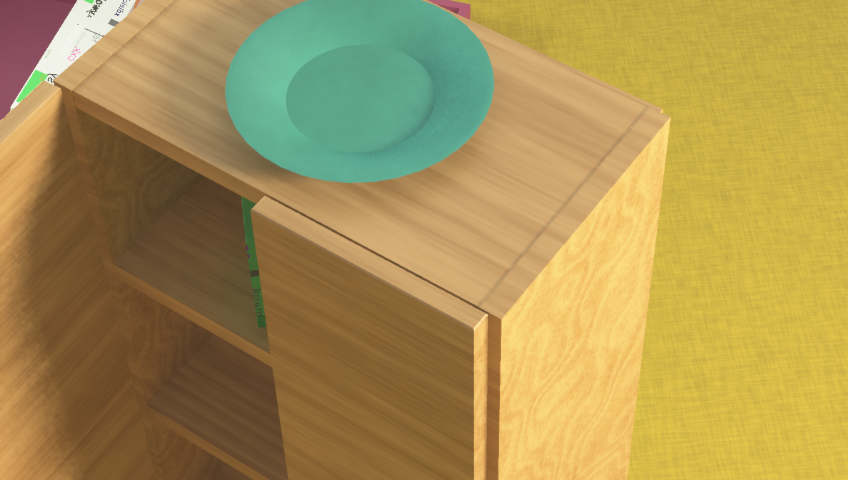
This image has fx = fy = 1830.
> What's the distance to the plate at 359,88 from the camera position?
1.12 metres
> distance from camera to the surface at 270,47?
1.13 metres
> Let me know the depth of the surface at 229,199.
1.30 metres
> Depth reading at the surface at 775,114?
2.06 metres
